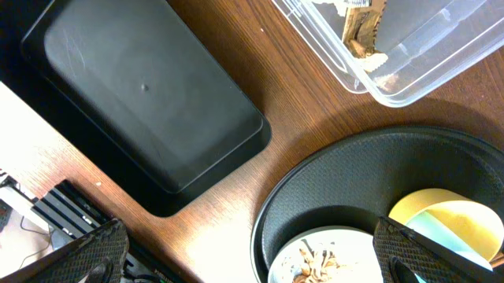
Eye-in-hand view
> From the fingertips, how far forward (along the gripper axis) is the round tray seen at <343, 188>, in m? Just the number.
0.200
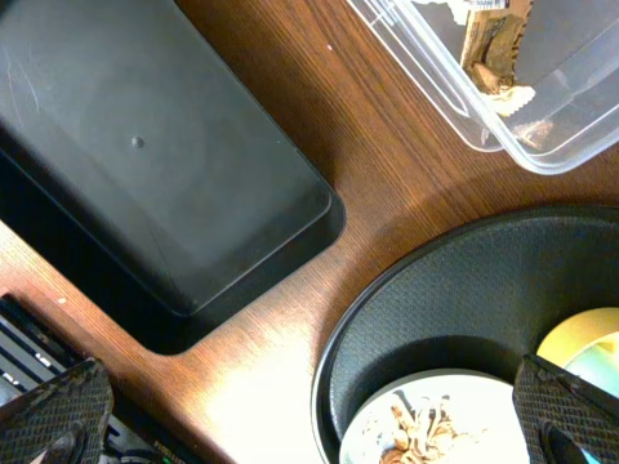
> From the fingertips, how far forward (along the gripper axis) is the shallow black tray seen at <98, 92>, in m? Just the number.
0.228
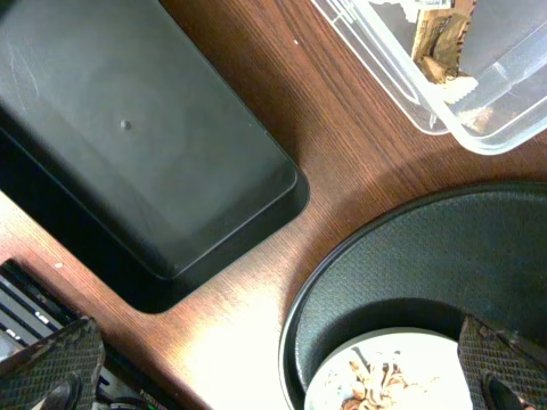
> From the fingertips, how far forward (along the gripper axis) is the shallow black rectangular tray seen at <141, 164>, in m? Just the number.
0.221
